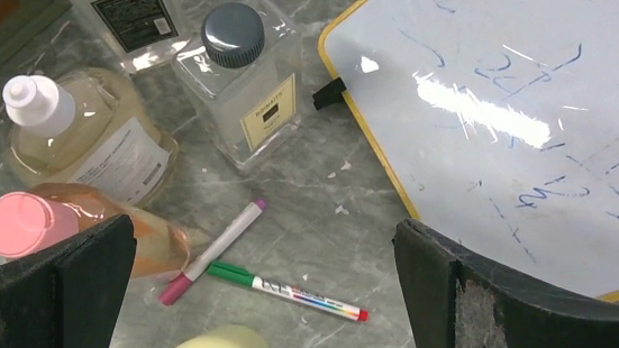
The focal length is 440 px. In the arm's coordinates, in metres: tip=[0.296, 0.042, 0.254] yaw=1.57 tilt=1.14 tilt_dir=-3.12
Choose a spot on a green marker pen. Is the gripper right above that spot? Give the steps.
Green marker pen: at (290, 294)
Where the gripper would land: (289, 262)
Gap right in the image ≈ 0.001 m
Gap up in the image ≈ -0.027 m
Image right, in the arm's axes = (cos(yaw), sin(yaw)) = (cos(1.57), sin(1.57)) = (0.001, 1.000)
Image up, in the arm's axes = (-sin(yaw), cos(yaw)) = (-1.000, 0.001)
Move = gap right × image right + gap up × image up = 0.001 × (0.001, 1.000) + (-0.027) × (-1.000, 0.001) = (0.027, 0.001) m
New position = tip + move = (0.296, 0.042) + (0.027, 0.001) = (0.323, 0.043) m
Length of the move = √(0.027² + 0.001²) = 0.027 m
Lined up (within 0.02 m)? 0.027 ≥ 0.02, so no
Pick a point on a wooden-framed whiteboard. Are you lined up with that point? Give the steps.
Wooden-framed whiteboard: at (498, 74)
Where the gripper would land: (289, 262)
Gap right in the image ≈ 0.160 m
Gap up in the image ≈ 0.135 m
Image right, in the arm's axes = (cos(yaw), sin(yaw)) = (cos(1.57), sin(1.57)) = (0.001, 1.000)
Image up, in the arm's axes = (-sin(yaw), cos(yaw)) = (-1.000, 0.001)
Move = gap right × image right + gap up × image up = 0.160 × (0.001, 1.000) + 0.135 × (-1.000, 0.001) = (-0.135, 0.160) m
New position = tip + move = (0.296, 0.042) + (-0.135, 0.160) = (0.161, 0.202) m
Length of the move = √((-0.135)² + 0.160²) = 0.209 m
Lined up (within 0.02 m)? 0.209 ≥ 0.02, so no
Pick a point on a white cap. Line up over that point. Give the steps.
White cap: at (39, 106)
Where the gripper would land: (289, 262)
Gap right in the image ≈ -0.128 m
Gap up in the image ≈ 0.071 m
Image right, in the arm's axes = (cos(yaw), sin(yaw)) = (cos(1.57), sin(1.57)) = (0.001, 1.000)
Image up, in the arm's axes = (-sin(yaw), cos(yaw)) = (-1.000, 0.001)
Move = gap right × image right + gap up × image up = -0.128 × (0.001, 1.000) + 0.071 × (-1.000, 0.001) = (-0.071, -0.128) m
New position = tip + move = (0.296, 0.042) + (-0.071, -0.128) = (0.225, -0.086) m
Length of the move = √((-0.071)² + (-0.128)²) = 0.146 m
Lined up before moving (within 0.02 m)? 0.146 ≥ 0.02, so no
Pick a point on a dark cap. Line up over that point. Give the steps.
Dark cap: at (233, 33)
Where the gripper would land: (289, 262)
Gap right in the image ≈ -0.027 m
Gap up in the image ≈ 0.115 m
Image right, in the arm's axes = (cos(yaw), sin(yaw)) = (cos(1.57), sin(1.57)) = (0.001, 1.000)
Image up, in the arm's axes = (-sin(yaw), cos(yaw)) = (-1.000, 0.001)
Move = gap right × image right + gap up × image up = -0.027 × (0.001, 1.000) + 0.115 × (-1.000, 0.001) = (-0.115, -0.027) m
New position = tip + move = (0.296, 0.042) + (-0.115, -0.027) = (0.181, 0.015) m
Length of the move = √((-0.115)² + (-0.027)²) = 0.118 m
Lined up before moving (within 0.02 m)? 0.118 ≥ 0.02, so no
